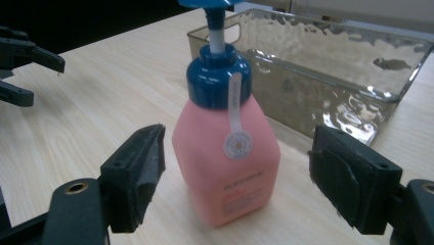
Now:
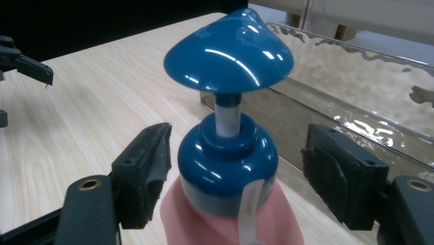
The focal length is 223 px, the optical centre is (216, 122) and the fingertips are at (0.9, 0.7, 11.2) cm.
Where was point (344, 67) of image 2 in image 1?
[317, 42]
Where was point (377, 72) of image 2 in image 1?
[343, 44]
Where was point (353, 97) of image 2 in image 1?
[327, 67]
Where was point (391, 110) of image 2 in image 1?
[359, 76]
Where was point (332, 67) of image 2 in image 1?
[307, 43]
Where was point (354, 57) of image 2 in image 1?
[324, 32]
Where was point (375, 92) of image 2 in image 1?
[343, 61]
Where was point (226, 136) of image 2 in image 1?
[216, 53]
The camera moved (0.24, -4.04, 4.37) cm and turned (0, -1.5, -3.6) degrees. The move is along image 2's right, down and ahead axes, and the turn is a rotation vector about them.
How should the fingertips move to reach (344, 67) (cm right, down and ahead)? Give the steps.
In image 1: (317, 42)
Lens distortion: small
With the camera's turn undone = (317, 42) rotated by (0, 1.5, 3.6) degrees = (329, 48)
Parallax in y = 48 - 67 = -19 px
Pixels from centre = 48 - 122 = -74 px
Depth = (focal length * move down - pixels from centre * move ahead) / parallax = (223 * (-4.04) - (-74) * 4.37) / (-19) = (-900.92 - (-323.38)) / (-19) = -577.54 / (-19) = 30.4 cm
Right of the camera ≈ 17.6 cm
Down from the camera ≈ -7.5 cm
From the fingertips = (right, down, depth) - fingertips = (17.6, -7.5, 30.4) - (0.9, 0.7, 11.2) = (16.7, -8.2, 19.2) cm
Would closing now pinch that exact spot? no
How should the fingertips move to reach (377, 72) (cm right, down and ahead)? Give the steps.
In image 1: (343, 44)
Lens distortion: small
With the camera's turn undone = (343, 44) rotated by (0, 1.5, 3.6) degrees = (356, 51)
Parallax in x = 356 - 377 = -21 px
Pixels from centre = 356 - 216 = 140 px
Depth = (focal length * move right - pixels from centre * move ahead) / parallax = (223 * 0.24 - 140 * 4.37) / (-21) = (53.52 - 611.8) / (-21) = -558.28 / (-21) = 26.6 cm
Right of the camera = (x - centre x) * depth / focal length = (377 - 216) * 26.6 / 223 = 19.2 cm
Down from the camera = (y - centre y) * depth / focal length = (72 - 122) * 26.6 / 223 = -6.0 cm
From the fingertips = (right, down, depth) - fingertips = (19.2, -6.0, 26.6) - (0.9, 0.7, 11.2) = (18.3, -6.7, 15.4) cm
Would closing now pinch that exact spot? no
